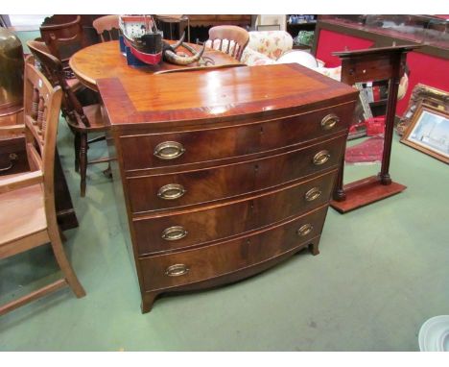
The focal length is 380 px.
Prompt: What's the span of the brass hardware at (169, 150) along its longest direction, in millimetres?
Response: 108 mm

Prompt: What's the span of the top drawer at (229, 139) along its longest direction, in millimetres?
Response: 832 mm

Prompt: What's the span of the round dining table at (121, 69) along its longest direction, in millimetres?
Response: 1006 mm

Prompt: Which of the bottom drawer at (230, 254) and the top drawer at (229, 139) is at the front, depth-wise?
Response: The top drawer

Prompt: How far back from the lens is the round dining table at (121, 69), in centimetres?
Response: 208.2 cm

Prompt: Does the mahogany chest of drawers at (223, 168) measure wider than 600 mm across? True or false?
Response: True

